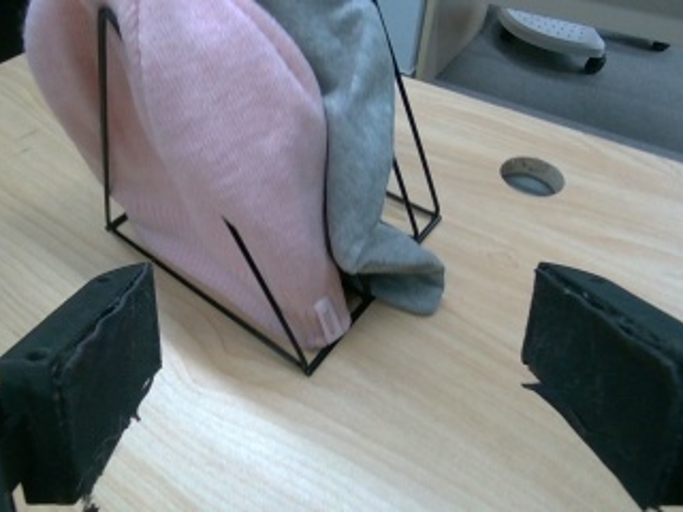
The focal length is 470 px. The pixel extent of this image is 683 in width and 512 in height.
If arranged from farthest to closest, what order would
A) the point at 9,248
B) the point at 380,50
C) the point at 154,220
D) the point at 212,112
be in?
the point at 9,248 > the point at 154,220 > the point at 380,50 > the point at 212,112

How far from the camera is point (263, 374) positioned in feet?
0.87

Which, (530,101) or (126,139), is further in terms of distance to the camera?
(530,101)

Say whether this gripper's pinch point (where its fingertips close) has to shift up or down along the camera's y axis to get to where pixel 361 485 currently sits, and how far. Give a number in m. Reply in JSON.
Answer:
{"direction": "down", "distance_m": 0.107}

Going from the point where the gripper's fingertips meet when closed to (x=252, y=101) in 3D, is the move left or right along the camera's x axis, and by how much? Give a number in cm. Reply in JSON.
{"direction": "left", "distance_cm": 3.4}

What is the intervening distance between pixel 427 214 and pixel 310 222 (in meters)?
0.16

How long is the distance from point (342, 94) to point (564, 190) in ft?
0.81

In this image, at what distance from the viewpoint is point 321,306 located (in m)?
0.25

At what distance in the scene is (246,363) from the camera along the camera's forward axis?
0.27 m

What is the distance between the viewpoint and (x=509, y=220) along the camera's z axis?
1.168ft

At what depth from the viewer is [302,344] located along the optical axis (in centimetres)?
27.2

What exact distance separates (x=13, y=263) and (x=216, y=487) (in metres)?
0.22

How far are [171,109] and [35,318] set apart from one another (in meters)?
0.20

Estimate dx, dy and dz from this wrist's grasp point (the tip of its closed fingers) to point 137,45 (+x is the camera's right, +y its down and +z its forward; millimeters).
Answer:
(-71, -80, 44)

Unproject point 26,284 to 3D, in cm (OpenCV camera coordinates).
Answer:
(-21.4, 2.0, 29.7)

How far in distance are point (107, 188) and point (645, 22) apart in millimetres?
1301

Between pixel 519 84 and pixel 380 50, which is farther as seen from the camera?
pixel 519 84

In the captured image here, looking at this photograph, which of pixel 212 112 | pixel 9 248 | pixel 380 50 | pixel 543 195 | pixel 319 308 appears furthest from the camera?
pixel 543 195

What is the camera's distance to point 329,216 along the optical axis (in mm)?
228

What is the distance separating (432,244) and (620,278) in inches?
4.89

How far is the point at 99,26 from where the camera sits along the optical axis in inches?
6.75

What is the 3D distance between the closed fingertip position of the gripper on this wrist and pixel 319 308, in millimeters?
143

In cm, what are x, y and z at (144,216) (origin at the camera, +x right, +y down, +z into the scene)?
(-12.8, -2.5, 28.9)

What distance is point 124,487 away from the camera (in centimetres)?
22.2

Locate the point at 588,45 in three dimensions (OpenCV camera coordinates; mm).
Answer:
(805, -692, 1589)

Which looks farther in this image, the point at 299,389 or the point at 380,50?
the point at 299,389

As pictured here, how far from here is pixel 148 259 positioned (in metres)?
0.32
